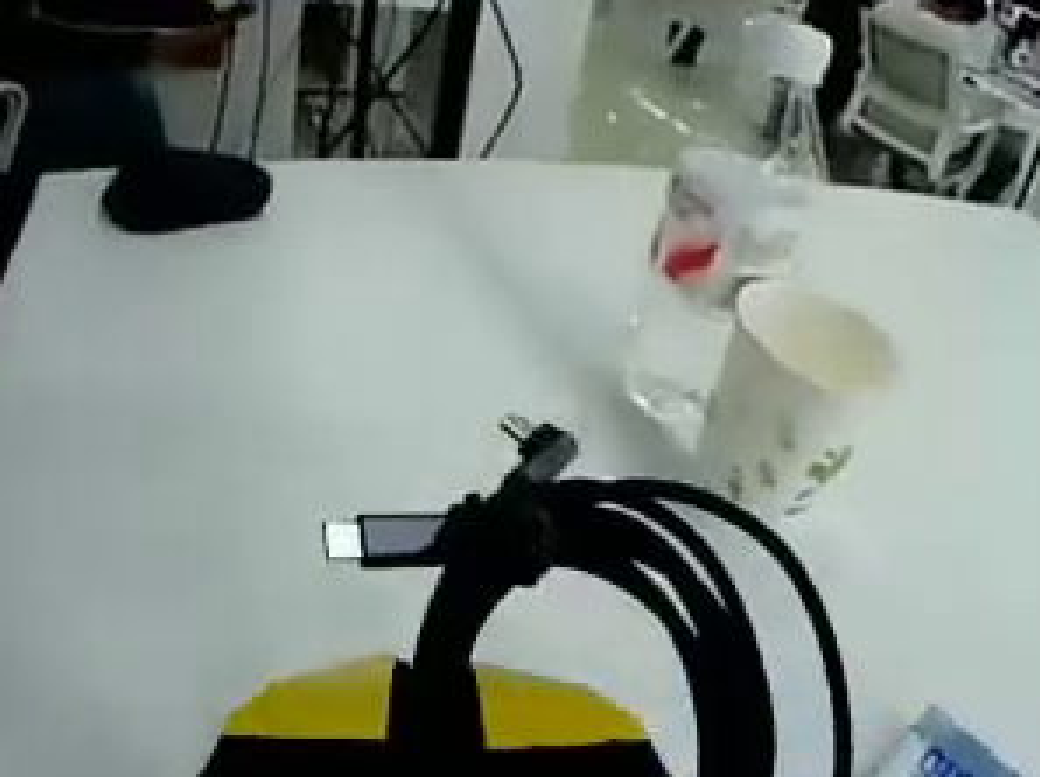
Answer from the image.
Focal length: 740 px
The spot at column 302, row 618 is 0mm above the work surface.
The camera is 195mm above the work surface.
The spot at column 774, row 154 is 125mm above the work surface.
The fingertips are 78mm off the work surface.
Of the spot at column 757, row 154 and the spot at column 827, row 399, the spot at column 827, row 399 is lower.
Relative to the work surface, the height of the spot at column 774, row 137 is 132mm.
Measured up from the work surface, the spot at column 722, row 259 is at 83mm.
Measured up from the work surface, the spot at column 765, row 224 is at 101mm.
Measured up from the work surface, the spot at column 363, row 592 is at 0mm.
